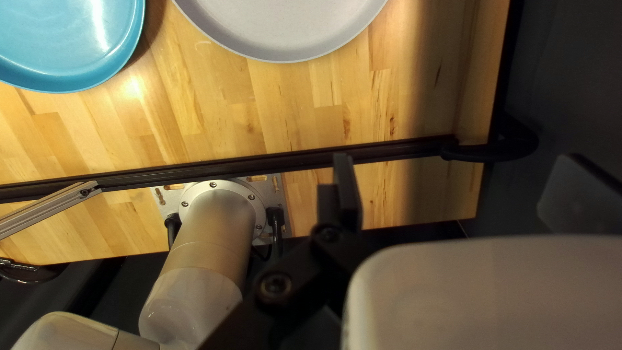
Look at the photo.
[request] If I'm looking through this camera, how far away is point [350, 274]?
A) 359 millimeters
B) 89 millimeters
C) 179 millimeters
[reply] B
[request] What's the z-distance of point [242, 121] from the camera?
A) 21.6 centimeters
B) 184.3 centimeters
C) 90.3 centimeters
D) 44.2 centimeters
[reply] D
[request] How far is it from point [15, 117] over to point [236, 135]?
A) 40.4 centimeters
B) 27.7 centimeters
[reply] B
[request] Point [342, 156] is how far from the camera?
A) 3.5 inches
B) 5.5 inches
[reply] B
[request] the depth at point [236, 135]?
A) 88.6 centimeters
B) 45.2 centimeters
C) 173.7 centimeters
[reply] B
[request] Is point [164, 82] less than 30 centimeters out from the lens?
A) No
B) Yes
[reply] A
